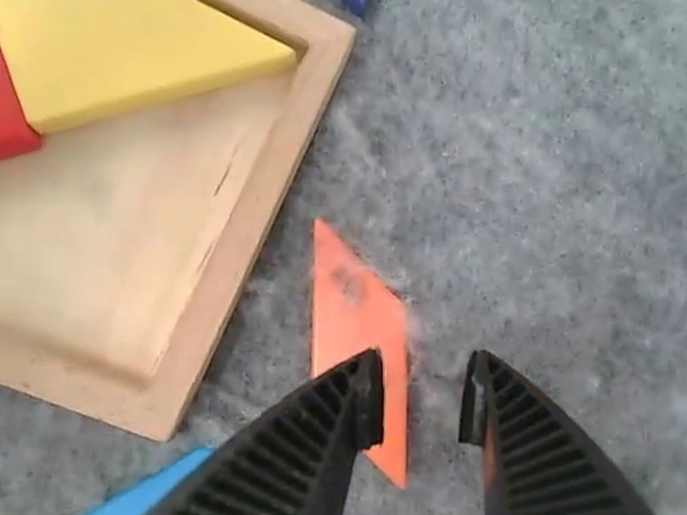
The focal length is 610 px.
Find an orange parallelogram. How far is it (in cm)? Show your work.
Location: (355, 328)
Edges: (312, 352), (409, 353)
Size in pixels = √((409 − 312)² + (353 − 352)²) = 97 px
Actual size ≈ 2.5 cm
Distance from the camera = focal length × actual size ÷ size in pixels = 610 × 2.5 ÷ 97 = 15.7 cm
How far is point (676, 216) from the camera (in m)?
0.196
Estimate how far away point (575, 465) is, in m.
0.097
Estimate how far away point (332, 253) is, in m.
0.163
